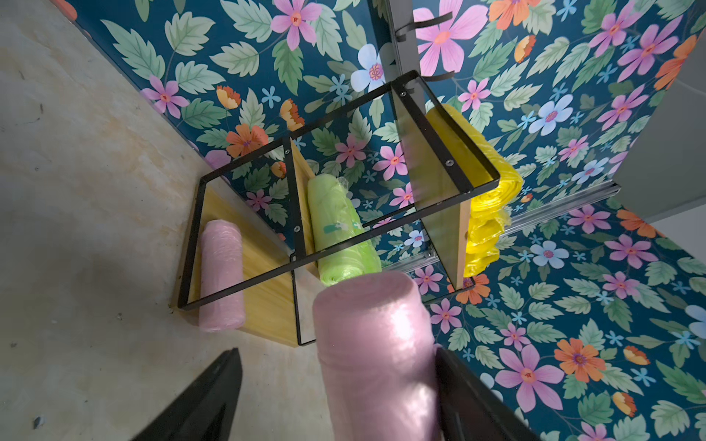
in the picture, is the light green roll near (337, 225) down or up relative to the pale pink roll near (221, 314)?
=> Up
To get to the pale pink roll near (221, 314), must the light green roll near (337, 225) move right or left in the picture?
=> Left
